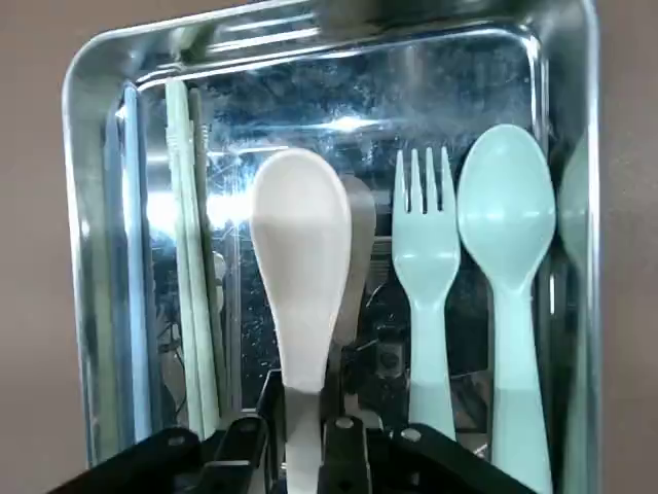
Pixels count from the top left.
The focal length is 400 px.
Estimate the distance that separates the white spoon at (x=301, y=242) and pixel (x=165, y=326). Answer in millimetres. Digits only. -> 100
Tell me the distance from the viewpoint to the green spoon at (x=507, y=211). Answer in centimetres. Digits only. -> 13.9
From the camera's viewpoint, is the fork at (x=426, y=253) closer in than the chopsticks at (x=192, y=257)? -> yes
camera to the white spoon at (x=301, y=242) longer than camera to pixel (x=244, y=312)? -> no
